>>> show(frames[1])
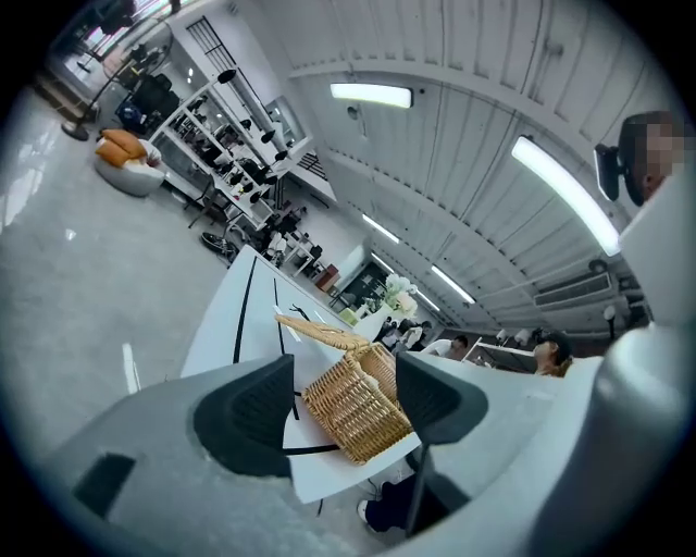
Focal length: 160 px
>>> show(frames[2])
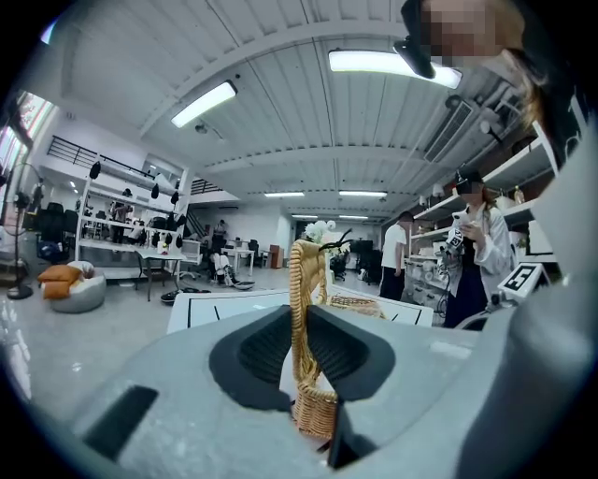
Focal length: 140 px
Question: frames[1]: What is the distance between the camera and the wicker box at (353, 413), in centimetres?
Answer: 16 cm

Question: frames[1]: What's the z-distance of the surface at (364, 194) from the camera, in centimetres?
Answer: 421 cm

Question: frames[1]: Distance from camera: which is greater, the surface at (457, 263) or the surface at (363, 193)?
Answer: the surface at (363, 193)

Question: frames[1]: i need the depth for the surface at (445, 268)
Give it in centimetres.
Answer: 388 cm

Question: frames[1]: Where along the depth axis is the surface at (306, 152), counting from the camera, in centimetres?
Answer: 326 cm

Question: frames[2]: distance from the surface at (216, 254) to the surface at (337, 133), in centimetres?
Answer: 355 cm

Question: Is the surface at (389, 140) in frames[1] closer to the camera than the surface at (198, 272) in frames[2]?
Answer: yes

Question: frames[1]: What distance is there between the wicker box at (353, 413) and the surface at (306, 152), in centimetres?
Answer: 444 cm

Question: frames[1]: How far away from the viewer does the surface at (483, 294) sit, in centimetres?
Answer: 325 cm

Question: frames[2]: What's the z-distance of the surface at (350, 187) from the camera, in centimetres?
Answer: 401 cm

